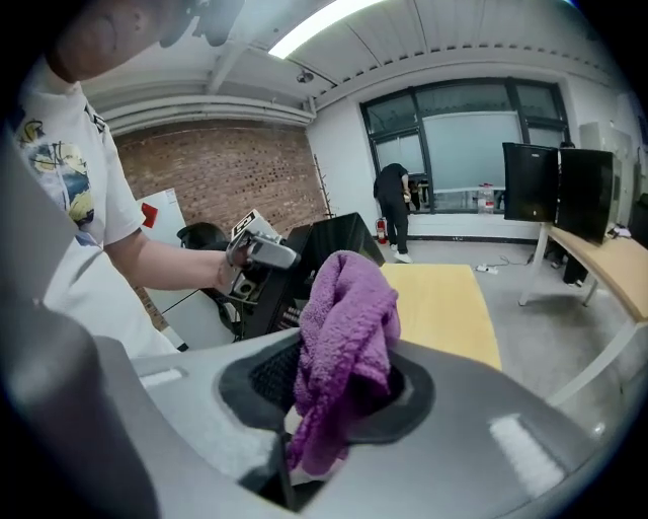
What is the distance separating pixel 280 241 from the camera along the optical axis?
273 mm

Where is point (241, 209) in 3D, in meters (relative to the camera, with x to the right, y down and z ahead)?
(-1.086, -0.598, 1.710)

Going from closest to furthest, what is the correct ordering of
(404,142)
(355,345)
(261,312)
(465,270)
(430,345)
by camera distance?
(355,345) < (261,312) < (430,345) < (465,270) < (404,142)

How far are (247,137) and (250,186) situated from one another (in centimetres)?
70.4

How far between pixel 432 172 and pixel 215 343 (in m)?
3.400

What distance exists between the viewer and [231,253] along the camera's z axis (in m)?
0.217

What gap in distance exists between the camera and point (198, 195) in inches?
51.09

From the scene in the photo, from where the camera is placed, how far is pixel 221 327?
1.110m

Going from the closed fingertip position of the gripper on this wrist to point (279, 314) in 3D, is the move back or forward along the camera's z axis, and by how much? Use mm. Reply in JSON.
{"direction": "forward", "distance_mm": 48}

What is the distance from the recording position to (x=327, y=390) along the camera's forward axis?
0.064 m

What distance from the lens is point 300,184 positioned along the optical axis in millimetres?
2422

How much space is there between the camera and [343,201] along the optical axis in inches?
106.81

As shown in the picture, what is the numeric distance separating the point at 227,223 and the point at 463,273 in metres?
2.076

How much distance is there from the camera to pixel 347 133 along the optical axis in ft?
6.904

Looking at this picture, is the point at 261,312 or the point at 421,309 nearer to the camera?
the point at 261,312

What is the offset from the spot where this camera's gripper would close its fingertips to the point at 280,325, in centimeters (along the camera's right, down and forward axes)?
(-4.4, 2.0, 4.5)

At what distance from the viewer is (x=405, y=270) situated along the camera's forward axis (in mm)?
559

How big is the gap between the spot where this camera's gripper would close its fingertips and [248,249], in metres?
0.174

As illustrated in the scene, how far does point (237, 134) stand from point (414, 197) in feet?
9.014

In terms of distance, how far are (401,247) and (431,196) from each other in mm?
1066

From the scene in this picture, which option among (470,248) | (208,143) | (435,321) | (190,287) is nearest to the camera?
(190,287)

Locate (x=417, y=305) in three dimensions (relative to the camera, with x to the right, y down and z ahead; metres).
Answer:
(0.254, 0.138, 0.395)

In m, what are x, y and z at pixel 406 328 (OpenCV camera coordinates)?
(0.194, 0.179, 0.341)

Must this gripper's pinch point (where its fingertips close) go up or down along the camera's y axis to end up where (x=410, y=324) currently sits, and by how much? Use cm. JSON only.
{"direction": "down", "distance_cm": 11.9}

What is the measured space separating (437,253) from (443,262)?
22.2 cm

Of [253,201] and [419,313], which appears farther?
[253,201]

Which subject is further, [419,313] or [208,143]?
[208,143]
